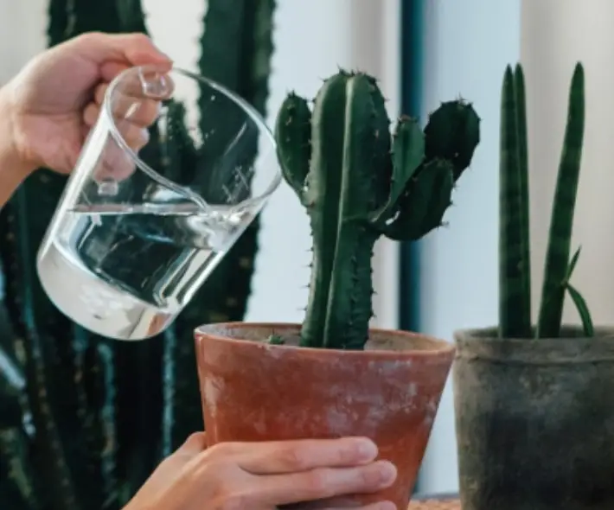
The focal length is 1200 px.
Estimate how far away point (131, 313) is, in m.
0.695
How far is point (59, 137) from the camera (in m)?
0.848
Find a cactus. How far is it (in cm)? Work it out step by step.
Position in the image: (364, 189)
Edge pixels: (325, 347), (374, 80)
Apparent span = sqrt((374 - 325)**2 + (347 - 80)**2) = 271 px
True span ~ 14.0 cm
Depth = focal length * true span / apparent span = 1200 * 14.0 / 271 = 62.0 cm
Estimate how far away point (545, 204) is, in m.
0.886
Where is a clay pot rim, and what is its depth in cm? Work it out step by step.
Position in the image: (414, 352)
Edge pixels: (194, 331), (453, 349)
Apparent span = sqrt((453 - 194)**2 + (349 - 331)**2) = 260 px
True span ~ 13.9 cm
Depth = focal length * true span / apparent span = 1200 * 13.9 / 260 = 64.2 cm
